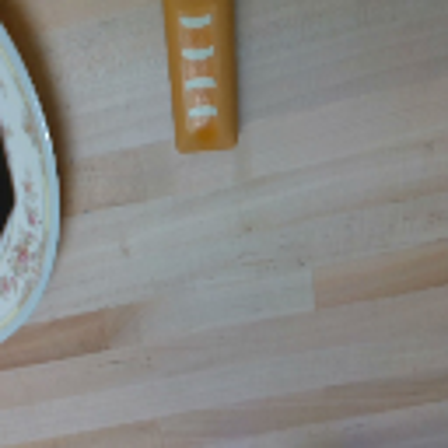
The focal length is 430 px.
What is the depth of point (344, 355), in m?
0.418
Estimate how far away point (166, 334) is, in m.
0.411
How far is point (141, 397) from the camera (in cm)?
43.7
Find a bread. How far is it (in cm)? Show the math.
Location: (204, 75)
Opposite edges: (172, 77), (235, 73)
Size in the image = √((235 - 172)² + (77 - 73)²) = 63 px
Real size ≈ 4.5 cm
Depth = focal length · real size / size in the image = 430 · 4.5 / 63 = 30.7 cm
